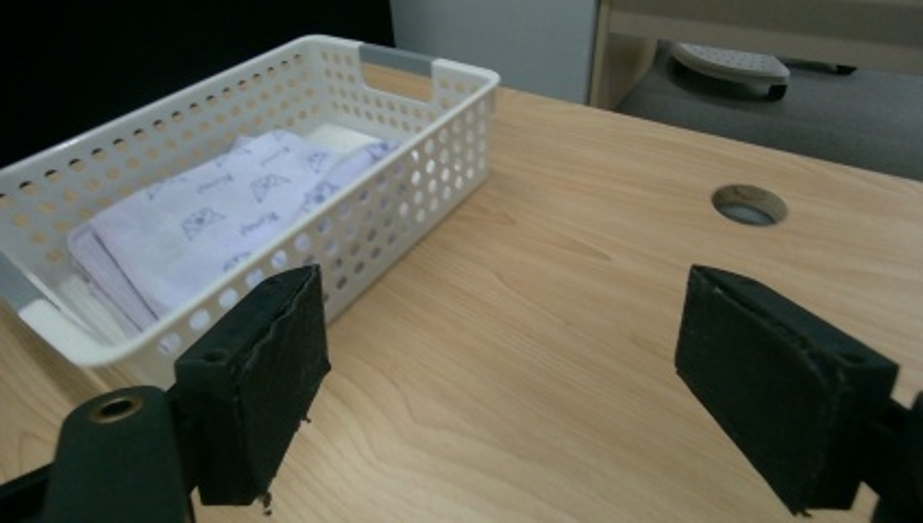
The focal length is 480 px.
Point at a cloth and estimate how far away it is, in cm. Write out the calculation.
Position in the image: (162, 242)
Opposite edges: (91, 289), (318, 146)
Size in the image = √((318 − 91)² + (289 − 146)²) = 268 px
Real size ≈ 18.3 cm
Distance = focal length × real size ÷ size in the image = 480 × 18.3 ÷ 268 = 32.8 cm
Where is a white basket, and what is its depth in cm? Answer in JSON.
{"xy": [299, 90], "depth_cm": 43.1}
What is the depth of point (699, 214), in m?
0.335
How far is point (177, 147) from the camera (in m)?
0.362
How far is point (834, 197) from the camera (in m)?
0.337
